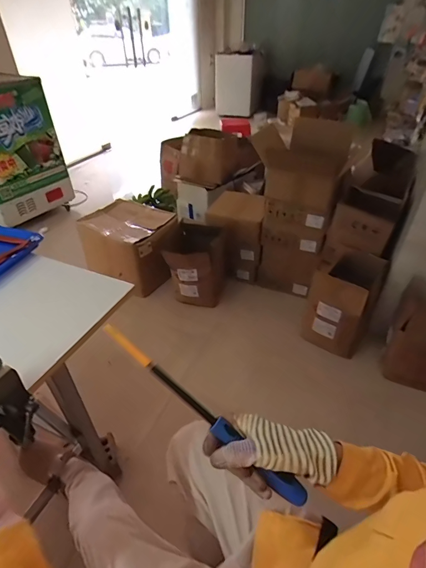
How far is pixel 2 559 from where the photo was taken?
27.7 centimetres

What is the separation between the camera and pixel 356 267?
1.544m

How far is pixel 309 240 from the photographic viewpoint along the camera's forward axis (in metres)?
1.628

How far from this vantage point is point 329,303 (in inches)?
55.52

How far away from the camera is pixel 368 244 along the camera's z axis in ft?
5.069

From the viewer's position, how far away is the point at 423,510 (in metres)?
0.265

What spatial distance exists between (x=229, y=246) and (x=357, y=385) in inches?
35.77

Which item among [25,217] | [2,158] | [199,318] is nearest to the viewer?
[199,318]

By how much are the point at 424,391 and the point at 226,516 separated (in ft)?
4.131

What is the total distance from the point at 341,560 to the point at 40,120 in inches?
99.25

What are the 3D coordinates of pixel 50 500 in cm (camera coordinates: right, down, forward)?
(-44.6, 59.2, 88.7)

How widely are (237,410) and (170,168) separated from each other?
177.8 cm

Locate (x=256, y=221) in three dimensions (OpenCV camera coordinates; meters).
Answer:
(0.219, -0.316, 1.626)

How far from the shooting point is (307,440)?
376 millimetres

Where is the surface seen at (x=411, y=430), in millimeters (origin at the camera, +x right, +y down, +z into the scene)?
(869, 641, 1414)

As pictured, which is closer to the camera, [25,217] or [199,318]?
[199,318]

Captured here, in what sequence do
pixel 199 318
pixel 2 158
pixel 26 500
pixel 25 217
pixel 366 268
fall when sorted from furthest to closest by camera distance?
pixel 25 217
pixel 2 158
pixel 199 318
pixel 366 268
pixel 26 500

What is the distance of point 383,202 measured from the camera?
1.648 m

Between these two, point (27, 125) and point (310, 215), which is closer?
point (310, 215)

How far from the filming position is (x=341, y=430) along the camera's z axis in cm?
148.7

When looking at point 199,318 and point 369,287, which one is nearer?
point 369,287

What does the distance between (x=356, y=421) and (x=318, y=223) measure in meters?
0.933

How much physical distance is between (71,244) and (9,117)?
0.979 meters
